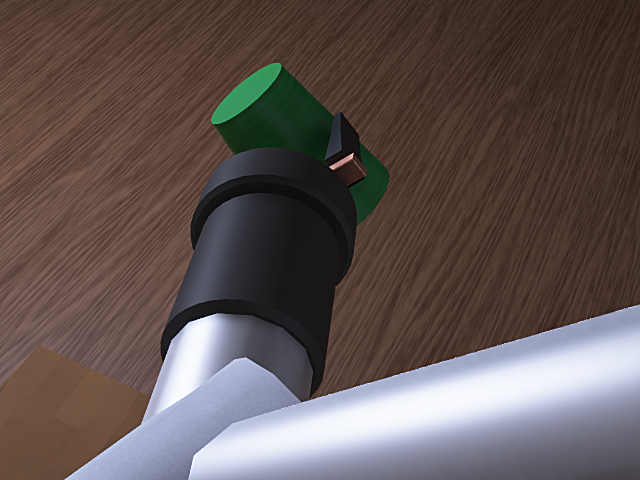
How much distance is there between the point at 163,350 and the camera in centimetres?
30.3

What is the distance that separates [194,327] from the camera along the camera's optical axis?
0.936 feet

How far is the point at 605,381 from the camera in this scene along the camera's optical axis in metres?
0.153

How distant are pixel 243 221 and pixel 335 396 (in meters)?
0.133

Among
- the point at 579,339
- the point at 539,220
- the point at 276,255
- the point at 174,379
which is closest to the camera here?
the point at 579,339

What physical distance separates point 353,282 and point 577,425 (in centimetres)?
188.6

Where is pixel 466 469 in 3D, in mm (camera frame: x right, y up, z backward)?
(32, -50, -165)

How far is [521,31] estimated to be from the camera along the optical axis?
285.6cm

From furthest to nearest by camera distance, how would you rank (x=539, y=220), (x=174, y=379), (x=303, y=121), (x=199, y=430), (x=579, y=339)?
(x=539, y=220) > (x=303, y=121) > (x=174, y=379) > (x=199, y=430) > (x=579, y=339)

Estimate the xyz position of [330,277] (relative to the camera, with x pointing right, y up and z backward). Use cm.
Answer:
(0.5, -1.6, -33.0)

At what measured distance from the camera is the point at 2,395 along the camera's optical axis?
743mm

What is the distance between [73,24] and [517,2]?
69.18 inches

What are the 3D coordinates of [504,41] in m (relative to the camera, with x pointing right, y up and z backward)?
(0.686, 0.739, -2.812)

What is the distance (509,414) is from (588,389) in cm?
1.8

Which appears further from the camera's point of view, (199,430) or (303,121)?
(303,121)

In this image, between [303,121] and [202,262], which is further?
[303,121]

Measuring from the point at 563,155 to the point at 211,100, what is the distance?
1184 millimetres

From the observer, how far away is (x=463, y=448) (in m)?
0.167

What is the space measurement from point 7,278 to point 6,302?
0.286 feet

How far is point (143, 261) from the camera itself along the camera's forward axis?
2.109 m

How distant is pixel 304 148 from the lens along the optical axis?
40.4cm

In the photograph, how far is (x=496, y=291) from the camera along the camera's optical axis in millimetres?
2002

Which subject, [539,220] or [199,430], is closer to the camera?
[199,430]
